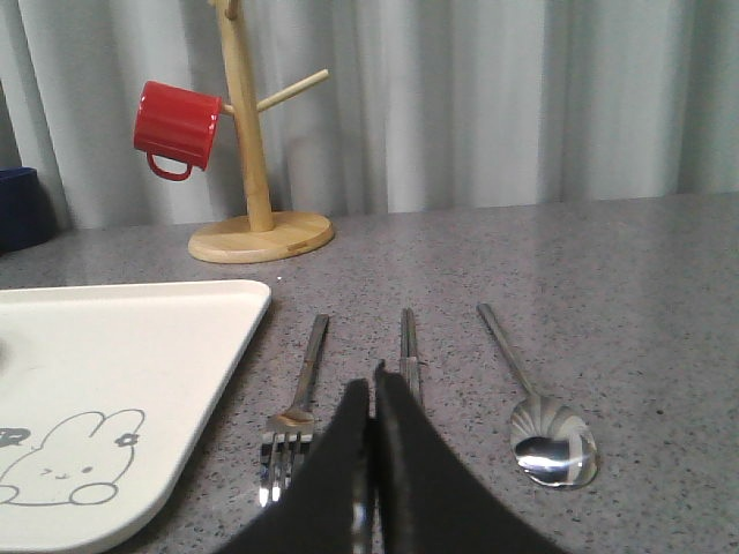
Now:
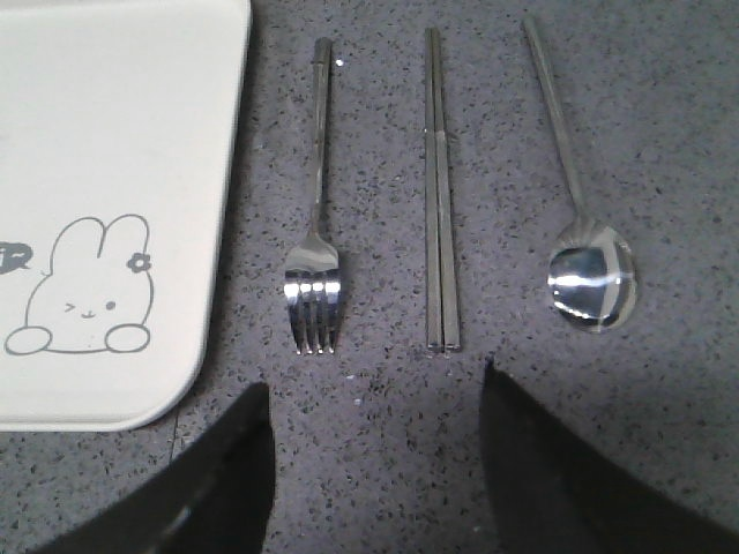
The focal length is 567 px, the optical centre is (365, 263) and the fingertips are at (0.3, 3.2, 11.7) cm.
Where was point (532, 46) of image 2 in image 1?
[486, 317]
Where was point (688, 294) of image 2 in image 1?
[648, 461]
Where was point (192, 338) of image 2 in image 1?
[154, 489]
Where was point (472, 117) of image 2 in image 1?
[440, 353]
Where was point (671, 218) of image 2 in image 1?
[619, 411]
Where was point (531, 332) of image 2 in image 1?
[500, 490]
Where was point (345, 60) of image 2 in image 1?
[339, 325]
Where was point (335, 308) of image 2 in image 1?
[306, 457]
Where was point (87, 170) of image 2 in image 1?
[104, 383]
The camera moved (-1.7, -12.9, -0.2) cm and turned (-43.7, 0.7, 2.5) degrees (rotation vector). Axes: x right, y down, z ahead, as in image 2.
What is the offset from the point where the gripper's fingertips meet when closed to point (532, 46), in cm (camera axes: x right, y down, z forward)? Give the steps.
In image 1: (486, 317)
Lens distortion: small
With the camera's turn undone = (486, 317) rotated by (43.7, -0.7, -2.5) degrees = (501, -191)
Parallax in y = -191 − 46 = -237 px
Pixels from centre = -191 − 263 = -454 px
Depth = (focal length × move down − pixels from centre × move ahead) / parallax = (567 × (-12.9) − (-454) × (-0.2)) / (-237) = (-7314.3 − 90.8) / (-237) = -7405.1 / (-237) = 31.2 cm
Right of the camera ≈ 9.1 cm
Down from the camera ≈ -11.8 cm
Offset = (right, down, depth) − fingertips = (9.1, -11.8, 31.2) − (0.3, 3.2, 11.7) = (8.8, -15.0, 19.5) cm
Between the fingers? no
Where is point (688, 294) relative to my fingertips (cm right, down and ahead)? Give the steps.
In image 1: (648, 461)
Lens distortion: small
With the camera's turn undone = (648, 461) rotated by (43.7, -0.7, -2.5) degrees = (650, -8)
Parallax in y = -8 − 294 = -302 px
Pixels from centre = -8 − 263 = -271 px
Depth = (focal length × move down − pixels from centre × move ahead) / parallax = (567 × (-12.9) − (-271) × (-0.2)) / (-302) = (-7314.3 − 54.2) / (-302) = -7368.5 / (-302) = 24.4 cm
Right of the camera ≈ 13.7 cm
Down from the camera ≈ 1.3 cm
Offset = (right, down, depth) − fingertips = (13.7, 1.3, 24.4) − (0.3, 3.2, 11.7) = (13.4, -1.9, 12.7) cm
Between the fingers? no
